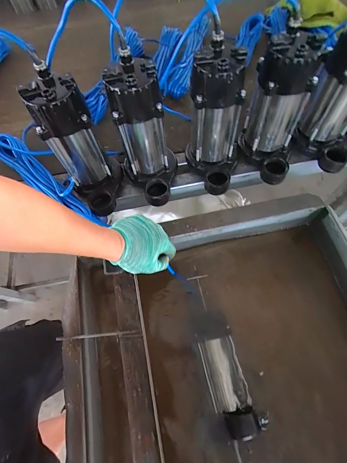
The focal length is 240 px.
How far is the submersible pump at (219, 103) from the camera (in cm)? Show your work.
Opposite edges: (221, 31), (211, 194)
True span ~ 31.7 cm
Span in pixels = sqrt((221 - 211)**2 + (194 - 31)**2) = 163 px
Distance from the camera = focal length * true span / span in pixels = 240 * 31.7 / 163 = 46.7 cm
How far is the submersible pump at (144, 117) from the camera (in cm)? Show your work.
Opposite edges: (124, 49), (162, 205)
True span ~ 31.0 cm
Span in pixels = sqrt((162 - 124)**2 + (205 - 49)**2) = 161 px
Distance from the camera = focal length * true span / span in pixels = 240 * 31.0 / 161 = 46.2 cm
